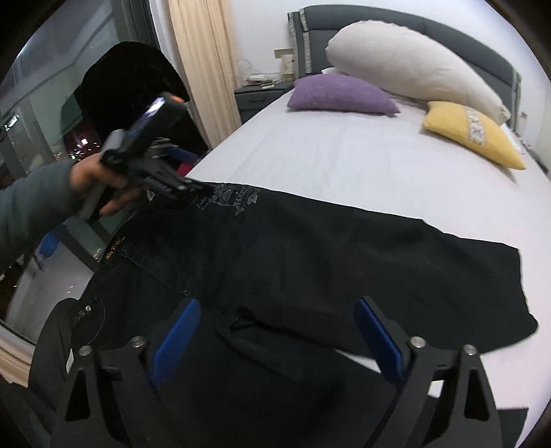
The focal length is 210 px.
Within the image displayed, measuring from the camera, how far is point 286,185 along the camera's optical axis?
0.370 m

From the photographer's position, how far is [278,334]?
0.656ft

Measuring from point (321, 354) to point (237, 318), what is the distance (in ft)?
0.307

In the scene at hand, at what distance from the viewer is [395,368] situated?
6.2 centimetres

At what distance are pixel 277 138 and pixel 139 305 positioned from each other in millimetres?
486

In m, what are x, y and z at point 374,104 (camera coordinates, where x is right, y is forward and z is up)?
(0.354, 0.586, 0.481)

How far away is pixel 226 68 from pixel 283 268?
5.248ft

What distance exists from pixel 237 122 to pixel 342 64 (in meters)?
0.994

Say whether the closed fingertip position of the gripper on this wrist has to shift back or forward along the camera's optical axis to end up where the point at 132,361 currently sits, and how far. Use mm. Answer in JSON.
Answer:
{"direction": "back", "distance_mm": 74}

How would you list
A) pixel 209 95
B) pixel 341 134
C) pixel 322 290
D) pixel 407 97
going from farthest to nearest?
pixel 209 95
pixel 407 97
pixel 341 134
pixel 322 290

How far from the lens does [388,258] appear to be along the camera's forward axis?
0.240m

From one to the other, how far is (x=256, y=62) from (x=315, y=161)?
4.991 feet

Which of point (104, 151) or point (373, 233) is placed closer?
point (104, 151)

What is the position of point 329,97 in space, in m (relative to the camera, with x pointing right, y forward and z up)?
(0.190, 0.618, 0.507)

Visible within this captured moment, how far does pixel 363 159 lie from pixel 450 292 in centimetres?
31.9

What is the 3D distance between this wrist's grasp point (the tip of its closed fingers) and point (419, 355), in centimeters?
8.9

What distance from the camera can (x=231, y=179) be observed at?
40.5 cm

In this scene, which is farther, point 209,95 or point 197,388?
point 209,95

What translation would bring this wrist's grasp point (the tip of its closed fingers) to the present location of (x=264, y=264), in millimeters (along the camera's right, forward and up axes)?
(-15, 125, 6)

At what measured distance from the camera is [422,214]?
11.44 inches

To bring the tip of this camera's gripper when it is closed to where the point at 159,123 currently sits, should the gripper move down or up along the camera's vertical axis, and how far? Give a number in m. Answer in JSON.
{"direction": "up", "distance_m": 0.158}

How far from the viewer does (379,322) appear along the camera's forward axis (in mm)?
86

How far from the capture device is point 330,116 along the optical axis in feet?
1.965

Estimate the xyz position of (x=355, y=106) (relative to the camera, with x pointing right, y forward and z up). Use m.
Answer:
(0.285, 0.613, 0.475)

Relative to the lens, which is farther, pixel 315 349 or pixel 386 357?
pixel 315 349

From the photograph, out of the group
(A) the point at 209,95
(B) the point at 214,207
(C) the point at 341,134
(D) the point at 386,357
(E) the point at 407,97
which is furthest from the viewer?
(A) the point at 209,95

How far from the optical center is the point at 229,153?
489mm
